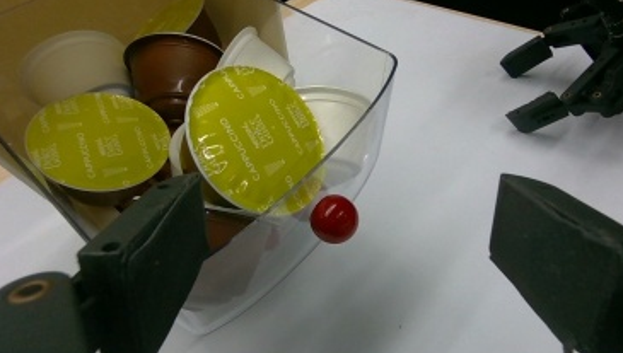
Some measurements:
**Question:** Which lies at a shorter distance from the camera: the small red knob @ (335, 219) or the spot at (321, 7)? Use a full sentence.
**Answer:** Looking at the small red knob @ (335, 219) and the spot at (321, 7), what sits nearer the lens is the small red knob @ (335, 219).

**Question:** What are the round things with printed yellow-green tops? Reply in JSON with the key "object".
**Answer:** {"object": "cappuccino capsules"}

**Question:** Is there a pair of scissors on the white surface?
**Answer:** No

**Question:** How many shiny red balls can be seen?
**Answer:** Just one

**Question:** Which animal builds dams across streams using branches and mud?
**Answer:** Beavers build dams out of branches and mud.

